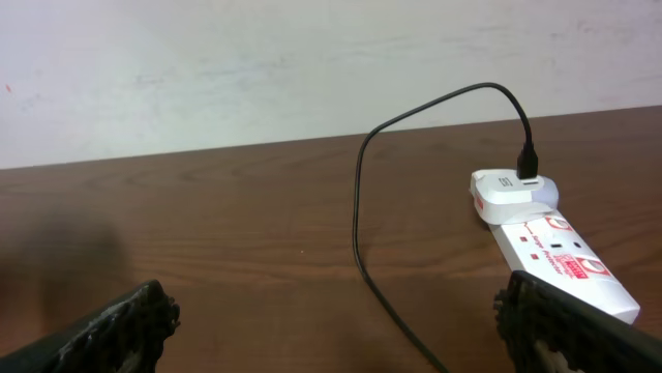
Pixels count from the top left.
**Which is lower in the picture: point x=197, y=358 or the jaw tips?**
point x=197, y=358

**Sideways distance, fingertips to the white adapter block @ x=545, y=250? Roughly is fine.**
right: 19 cm

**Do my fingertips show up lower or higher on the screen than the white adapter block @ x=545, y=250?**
lower

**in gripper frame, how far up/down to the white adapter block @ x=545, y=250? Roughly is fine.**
down: 10 cm

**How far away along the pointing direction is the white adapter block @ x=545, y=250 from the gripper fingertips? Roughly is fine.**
17 cm

